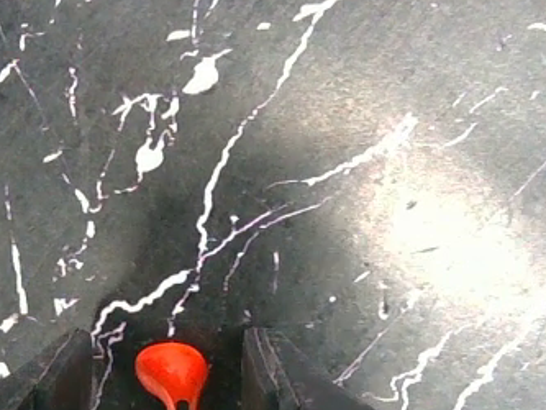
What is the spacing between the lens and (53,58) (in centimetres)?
15.2

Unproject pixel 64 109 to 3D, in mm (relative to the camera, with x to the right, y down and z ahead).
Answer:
(-50, -23, 152)

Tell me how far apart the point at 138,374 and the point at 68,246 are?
0.116ft

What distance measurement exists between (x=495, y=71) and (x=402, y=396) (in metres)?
0.075

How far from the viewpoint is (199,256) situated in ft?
0.498

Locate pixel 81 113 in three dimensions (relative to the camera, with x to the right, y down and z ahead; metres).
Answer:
(-0.046, -0.022, 0.152)

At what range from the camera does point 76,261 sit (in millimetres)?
153

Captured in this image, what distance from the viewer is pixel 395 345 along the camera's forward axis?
151 mm

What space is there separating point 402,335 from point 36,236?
9.0cm

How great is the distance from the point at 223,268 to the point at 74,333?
3.8 cm

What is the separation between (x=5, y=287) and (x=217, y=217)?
0.184 feet

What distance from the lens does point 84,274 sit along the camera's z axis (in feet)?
0.501

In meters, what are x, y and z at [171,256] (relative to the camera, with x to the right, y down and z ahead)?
(-0.024, 0.012, 0.152)

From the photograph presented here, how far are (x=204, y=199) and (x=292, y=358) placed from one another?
4.9 cm

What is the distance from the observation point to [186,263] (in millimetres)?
152

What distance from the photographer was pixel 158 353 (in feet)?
0.479

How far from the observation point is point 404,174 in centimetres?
15.0

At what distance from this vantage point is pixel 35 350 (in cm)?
15.4
